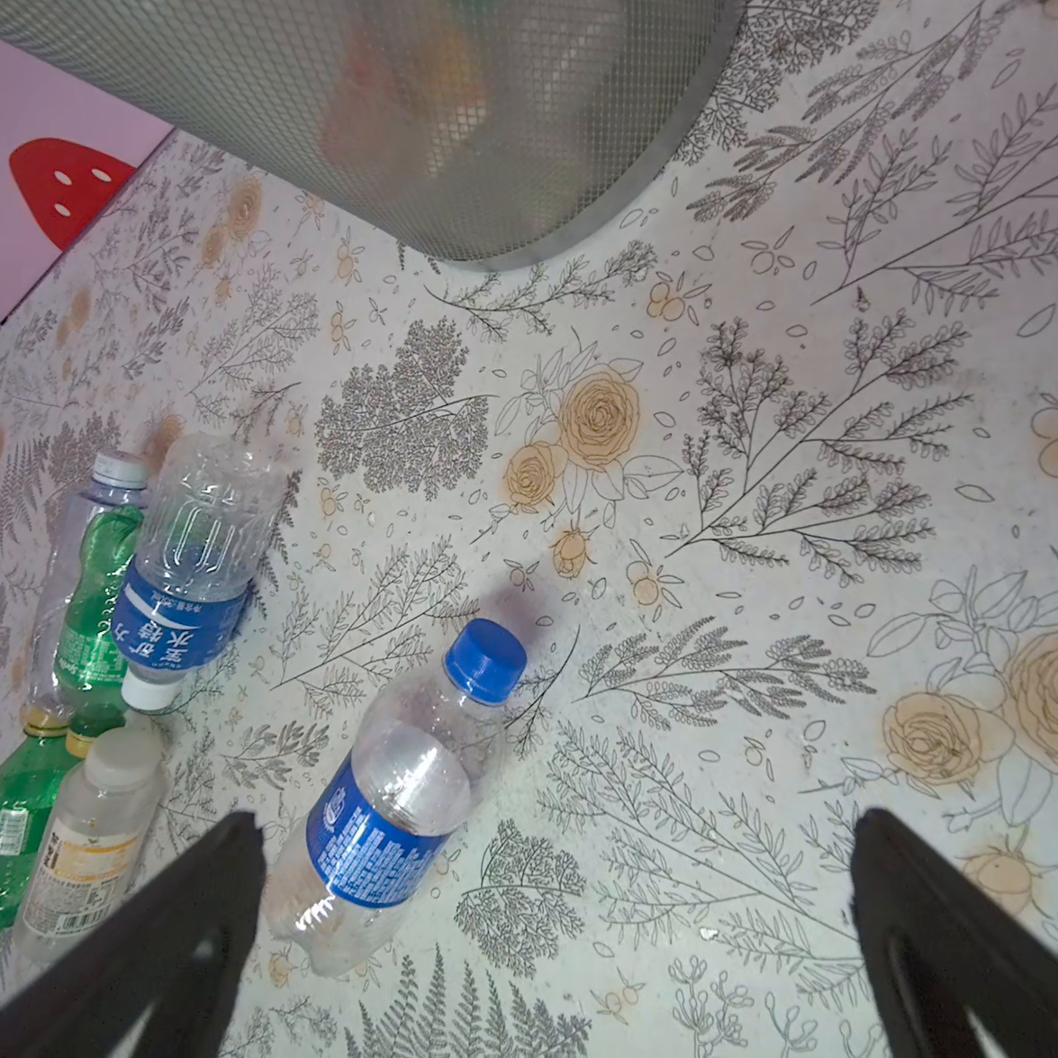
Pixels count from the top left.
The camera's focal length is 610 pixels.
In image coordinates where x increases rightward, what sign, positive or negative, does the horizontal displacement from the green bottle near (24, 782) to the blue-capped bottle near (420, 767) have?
positive

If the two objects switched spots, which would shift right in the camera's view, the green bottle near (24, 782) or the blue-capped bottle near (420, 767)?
the green bottle

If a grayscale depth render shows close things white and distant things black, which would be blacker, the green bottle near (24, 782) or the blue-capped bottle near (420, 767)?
the green bottle

